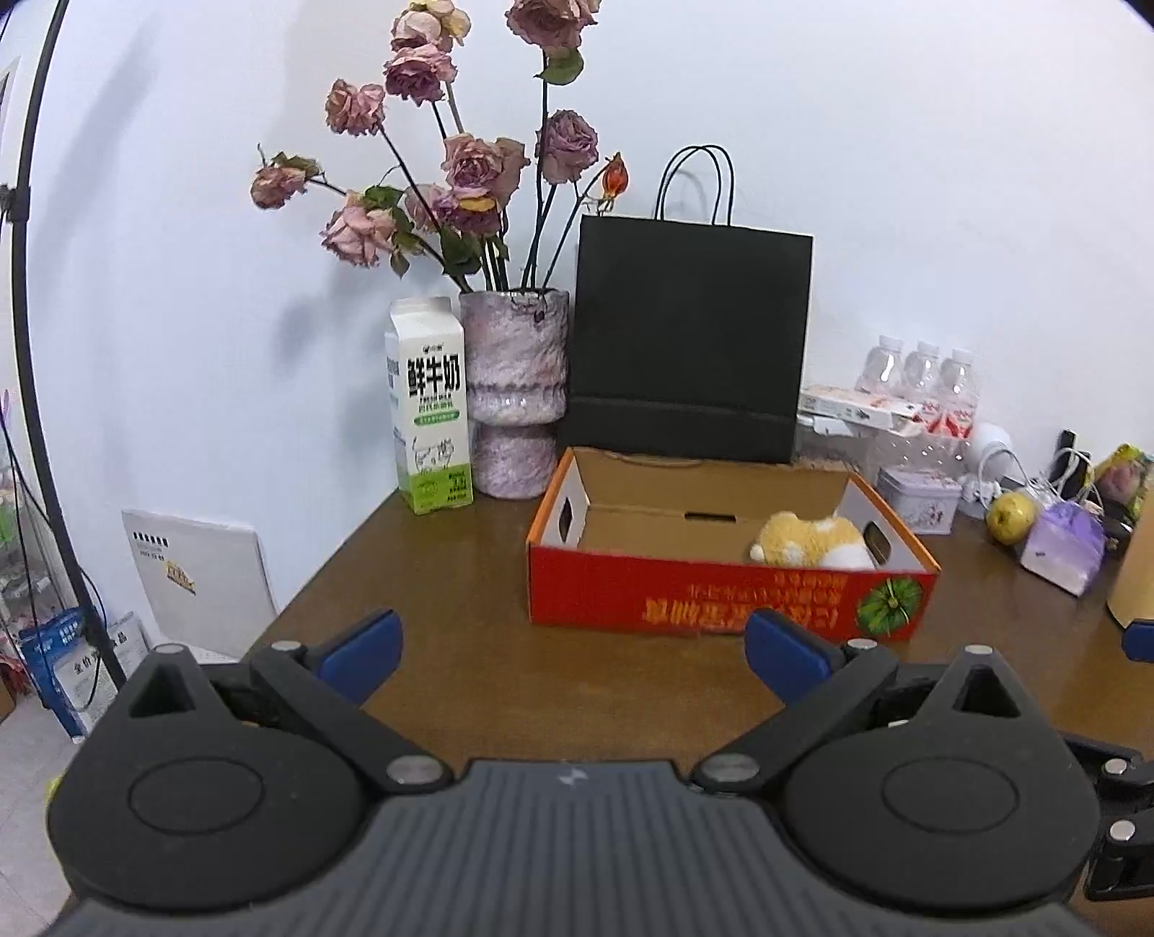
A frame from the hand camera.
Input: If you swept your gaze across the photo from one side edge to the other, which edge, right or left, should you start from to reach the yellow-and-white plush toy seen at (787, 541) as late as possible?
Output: Left
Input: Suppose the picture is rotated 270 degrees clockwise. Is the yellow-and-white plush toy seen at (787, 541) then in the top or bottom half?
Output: Top
